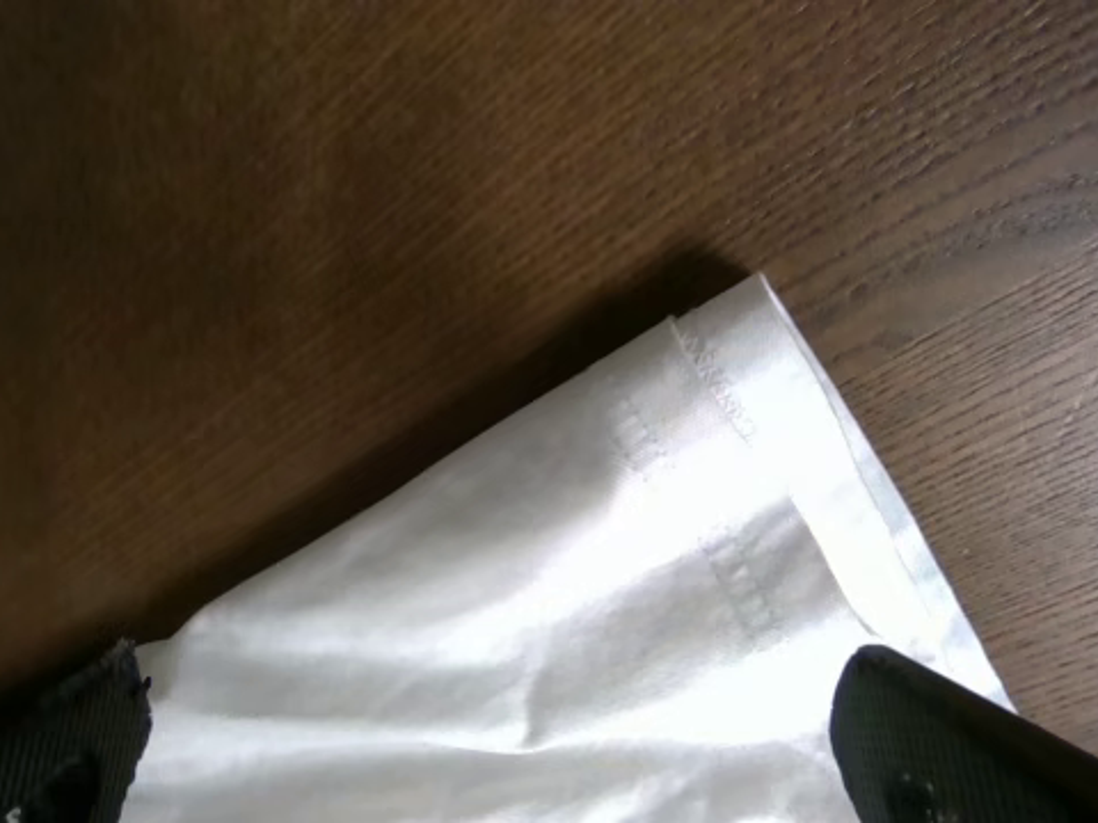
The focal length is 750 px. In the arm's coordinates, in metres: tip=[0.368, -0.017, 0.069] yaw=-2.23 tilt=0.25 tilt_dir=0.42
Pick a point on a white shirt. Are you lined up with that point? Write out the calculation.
White shirt: pixel (611, 597)
Spot straight below the gripper: (559, 485)
Error right in the picture ≈ 0.011 m
Error up in the picture ≈ -0.028 m
Picture right, in the arm's axes = (cos(yaw), sin(yaw)) = (cos(-2.23), sin(-2.23)) = (-0.612, -0.790)
Picture up, in the arm's axes = (-sin(yaw), cos(yaw)) = (0.790, -0.612)
Move = error right · picture right + error up · picture up = 0.011 · (-0.612, -0.790) + (-0.028) · (0.790, -0.612) = (-0.029, 0.008) m
Target = tip + move = (0.368, -0.017) + (-0.029, 0.008) = (0.339, -0.009) m
Distance to move = √((-0.029)² + 0.008²) = 0.030 m
Lined up (within 0.02 m)? 0.030 ≥ 0.02, so no
